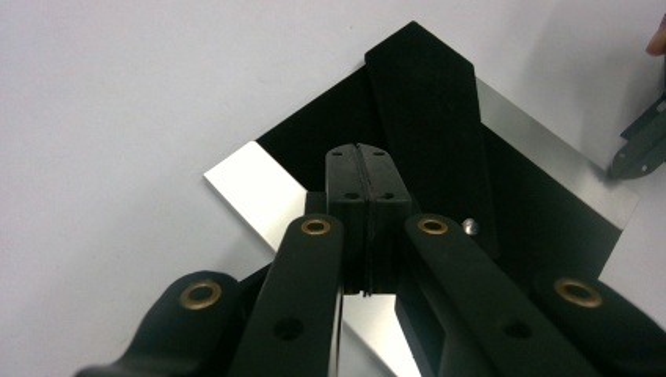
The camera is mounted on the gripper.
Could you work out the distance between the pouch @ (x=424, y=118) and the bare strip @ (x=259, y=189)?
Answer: 0.096 m.
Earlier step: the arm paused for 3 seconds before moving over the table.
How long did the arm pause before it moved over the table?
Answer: 3 seconds
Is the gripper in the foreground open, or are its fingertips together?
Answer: Its fingertips are together
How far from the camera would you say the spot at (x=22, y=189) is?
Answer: 0.142 m.
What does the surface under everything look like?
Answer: Plain and whitish-grey
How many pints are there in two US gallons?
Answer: There are 16 pints in two US gallons.
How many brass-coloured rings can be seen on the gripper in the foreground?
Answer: There are four brass-coloured rings.
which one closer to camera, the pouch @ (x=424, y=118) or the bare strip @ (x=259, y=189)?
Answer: The bare strip.
